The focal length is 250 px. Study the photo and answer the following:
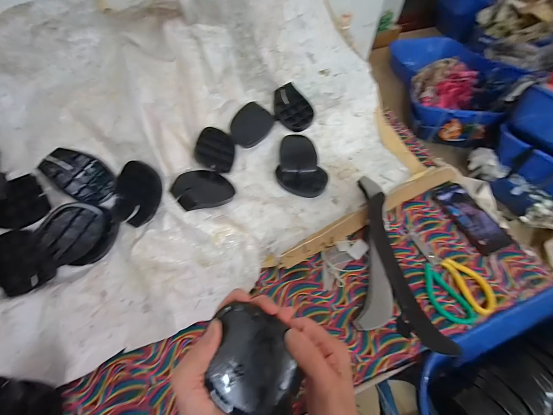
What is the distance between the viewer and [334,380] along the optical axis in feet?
0.782

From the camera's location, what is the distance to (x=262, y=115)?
2.051 ft

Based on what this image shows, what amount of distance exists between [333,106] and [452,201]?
0.349m

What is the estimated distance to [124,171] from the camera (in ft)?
1.631

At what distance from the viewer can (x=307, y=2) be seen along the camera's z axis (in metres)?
0.619

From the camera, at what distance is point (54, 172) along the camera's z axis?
487 mm

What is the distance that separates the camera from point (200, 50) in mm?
574

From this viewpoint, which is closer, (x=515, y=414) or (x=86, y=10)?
(x=515, y=414)

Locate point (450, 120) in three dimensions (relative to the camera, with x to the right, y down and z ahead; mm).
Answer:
(1030, -515, 1506)

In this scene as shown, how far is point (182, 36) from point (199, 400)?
64.7 cm

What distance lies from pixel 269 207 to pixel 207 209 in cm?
12.8

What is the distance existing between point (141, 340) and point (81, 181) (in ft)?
1.083

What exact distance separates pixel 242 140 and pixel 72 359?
49.6 cm

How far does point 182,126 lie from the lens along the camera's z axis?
53.9 centimetres

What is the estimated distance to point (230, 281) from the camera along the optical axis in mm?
465

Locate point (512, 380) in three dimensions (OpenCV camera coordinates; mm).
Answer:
(390, 287, 420)

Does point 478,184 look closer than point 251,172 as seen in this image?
No

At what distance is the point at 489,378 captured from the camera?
422 millimetres

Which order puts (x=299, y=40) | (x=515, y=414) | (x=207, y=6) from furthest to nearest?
(x=299, y=40) > (x=207, y=6) > (x=515, y=414)

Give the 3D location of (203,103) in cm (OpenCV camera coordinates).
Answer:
(-16.9, -24.3, 59.5)

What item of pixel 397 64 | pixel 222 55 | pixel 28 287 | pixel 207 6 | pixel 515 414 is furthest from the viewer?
pixel 397 64

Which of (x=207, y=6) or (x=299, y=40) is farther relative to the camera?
(x=299, y=40)

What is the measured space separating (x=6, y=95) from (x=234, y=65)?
0.515 m
